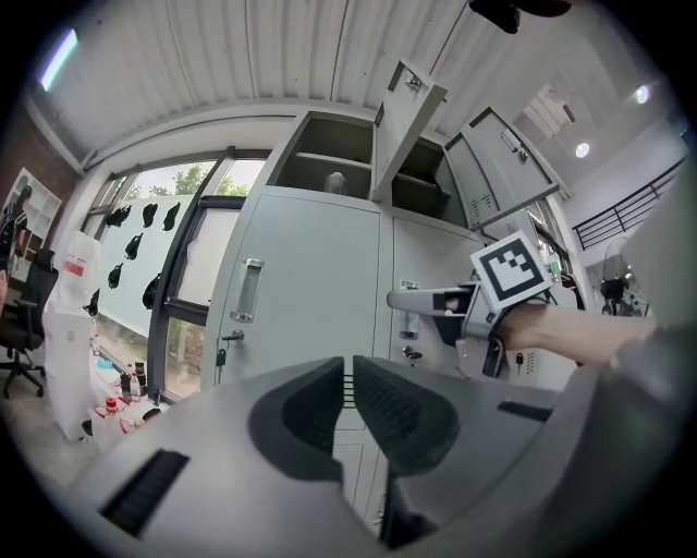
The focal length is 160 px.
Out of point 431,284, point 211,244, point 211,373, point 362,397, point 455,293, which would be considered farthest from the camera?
point 211,244

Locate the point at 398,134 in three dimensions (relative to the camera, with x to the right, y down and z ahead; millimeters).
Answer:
(84, -250, 224)

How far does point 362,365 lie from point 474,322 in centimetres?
12.8

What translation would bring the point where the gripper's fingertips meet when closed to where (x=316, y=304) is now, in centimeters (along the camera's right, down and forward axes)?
(-6.2, -1.1, 15.5)

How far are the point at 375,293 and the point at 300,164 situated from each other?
45.4 cm

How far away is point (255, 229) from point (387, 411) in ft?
1.079

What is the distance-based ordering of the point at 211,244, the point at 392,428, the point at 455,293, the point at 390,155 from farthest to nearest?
1. the point at 211,244
2. the point at 390,155
3. the point at 455,293
4. the point at 392,428

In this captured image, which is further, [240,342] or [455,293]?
[240,342]

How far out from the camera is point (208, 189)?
1.017 meters

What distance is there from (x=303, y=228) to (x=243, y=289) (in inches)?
6.02

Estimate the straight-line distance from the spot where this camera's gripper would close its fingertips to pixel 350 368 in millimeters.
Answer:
165

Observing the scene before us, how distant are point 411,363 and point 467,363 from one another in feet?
0.387

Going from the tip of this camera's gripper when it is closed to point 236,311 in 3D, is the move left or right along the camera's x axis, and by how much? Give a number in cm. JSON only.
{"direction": "left", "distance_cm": 19.2}

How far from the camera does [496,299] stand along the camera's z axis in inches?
4.85

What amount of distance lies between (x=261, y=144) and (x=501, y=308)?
75.16 inches

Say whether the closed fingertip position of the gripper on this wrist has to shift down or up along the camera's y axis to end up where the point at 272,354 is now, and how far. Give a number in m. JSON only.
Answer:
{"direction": "down", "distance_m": 0.066}

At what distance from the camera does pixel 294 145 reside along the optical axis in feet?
1.289

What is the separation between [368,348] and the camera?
26.0cm

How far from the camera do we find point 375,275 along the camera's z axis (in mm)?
296

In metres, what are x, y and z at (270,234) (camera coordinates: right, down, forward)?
(-0.145, -0.082, 0.281)

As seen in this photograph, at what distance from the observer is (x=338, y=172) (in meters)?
0.454

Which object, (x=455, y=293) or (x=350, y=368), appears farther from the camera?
(x=350, y=368)

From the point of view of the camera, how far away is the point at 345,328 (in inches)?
10.33

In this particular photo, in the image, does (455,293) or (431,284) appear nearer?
(455,293)

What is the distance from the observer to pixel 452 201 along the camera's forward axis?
0.481 meters

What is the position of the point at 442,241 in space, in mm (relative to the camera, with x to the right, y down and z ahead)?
(218, -88, 349)

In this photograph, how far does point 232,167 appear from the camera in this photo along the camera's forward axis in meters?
1.205
